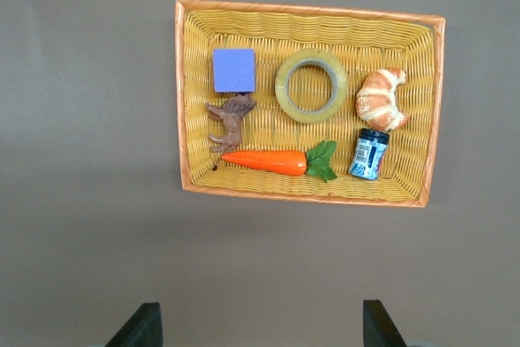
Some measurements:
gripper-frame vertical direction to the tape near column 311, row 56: up
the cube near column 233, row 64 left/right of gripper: left
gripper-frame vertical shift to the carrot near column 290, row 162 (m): up 0.04
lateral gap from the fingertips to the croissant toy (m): right 0.15
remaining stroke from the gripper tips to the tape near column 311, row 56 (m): 0.37
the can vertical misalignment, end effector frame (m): up 0.08
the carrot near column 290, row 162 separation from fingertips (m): 0.41
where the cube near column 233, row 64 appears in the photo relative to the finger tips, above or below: above
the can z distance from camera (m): 0.54
